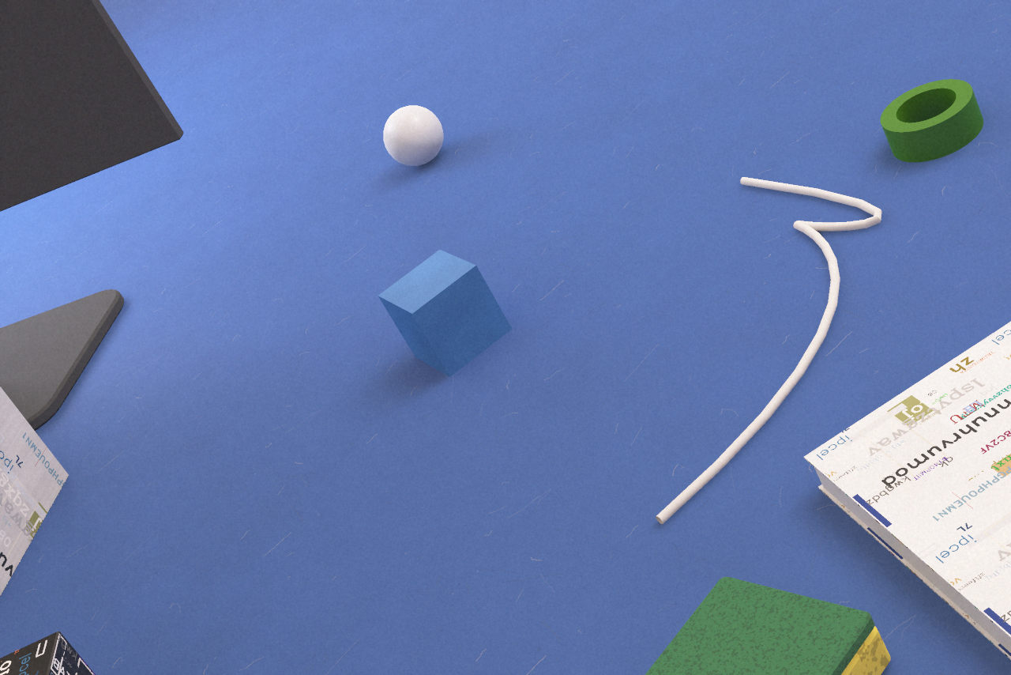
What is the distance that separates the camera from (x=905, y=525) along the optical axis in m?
0.587

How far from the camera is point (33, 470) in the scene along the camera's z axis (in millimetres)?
963

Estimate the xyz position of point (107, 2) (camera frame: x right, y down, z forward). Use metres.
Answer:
(-0.530, -0.445, 2.115)

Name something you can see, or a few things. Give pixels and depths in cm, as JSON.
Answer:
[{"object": "ball", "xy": [413, 135], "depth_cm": 111.2}]

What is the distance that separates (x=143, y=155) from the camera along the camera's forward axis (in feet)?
4.842

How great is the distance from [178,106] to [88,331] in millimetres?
463

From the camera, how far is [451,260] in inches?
34.74

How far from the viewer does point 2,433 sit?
3.109ft

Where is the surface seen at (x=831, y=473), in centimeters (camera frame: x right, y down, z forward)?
(12.9, 5.4, 63.0)

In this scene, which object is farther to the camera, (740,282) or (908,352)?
(740,282)

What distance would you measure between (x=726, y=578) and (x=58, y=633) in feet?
1.013

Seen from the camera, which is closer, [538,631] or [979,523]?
[979,523]

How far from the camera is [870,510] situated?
1.976ft

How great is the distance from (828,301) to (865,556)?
0.176m

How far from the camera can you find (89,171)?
103.8cm

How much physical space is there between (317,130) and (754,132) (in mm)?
475

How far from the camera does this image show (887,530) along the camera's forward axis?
0.591m

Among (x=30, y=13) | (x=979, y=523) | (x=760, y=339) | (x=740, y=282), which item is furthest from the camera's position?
(x=30, y=13)
